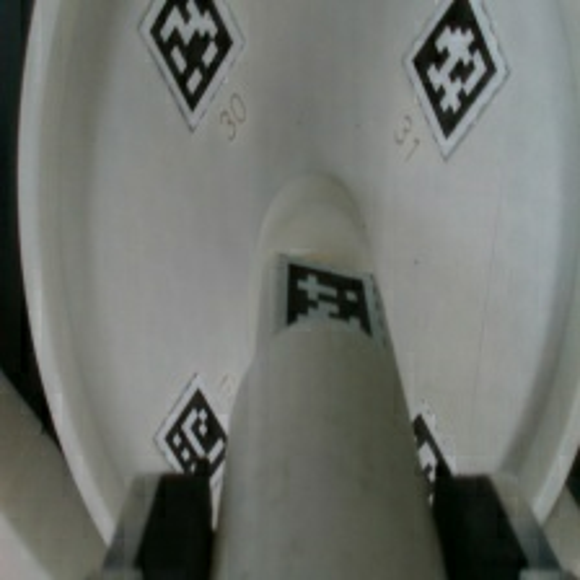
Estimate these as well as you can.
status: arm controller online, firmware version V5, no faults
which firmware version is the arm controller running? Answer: it's running firmware version V5.
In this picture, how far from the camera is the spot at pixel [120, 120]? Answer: The spot at pixel [120, 120] is at a depth of 14.6 cm.
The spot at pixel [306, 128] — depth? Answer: The camera sees the spot at pixel [306, 128] at a depth of 14.4 cm.
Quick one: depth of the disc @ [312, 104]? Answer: Along the camera's viewing axis, the disc @ [312, 104] is 14.3 cm out.
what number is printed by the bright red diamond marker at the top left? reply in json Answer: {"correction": "the top left diamond marker is black and white, not red", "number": 30}
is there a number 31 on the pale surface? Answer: yes, there's a 31 near the top right marker.
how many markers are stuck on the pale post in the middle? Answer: just one
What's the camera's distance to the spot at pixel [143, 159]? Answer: By my estimate, the spot at pixel [143, 159] is 14.8 cm from the camera.
